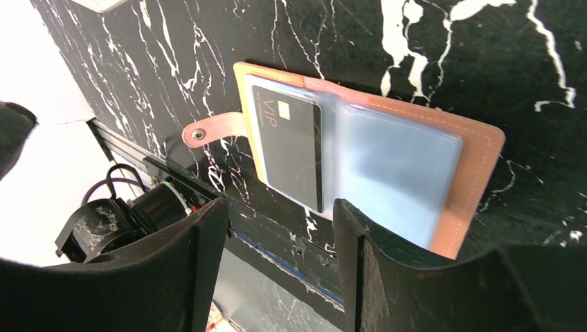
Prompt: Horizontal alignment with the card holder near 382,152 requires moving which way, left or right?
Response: Right.

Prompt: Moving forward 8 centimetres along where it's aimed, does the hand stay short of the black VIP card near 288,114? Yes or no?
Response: No.

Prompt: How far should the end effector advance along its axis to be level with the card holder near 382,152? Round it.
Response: 2 centimetres.

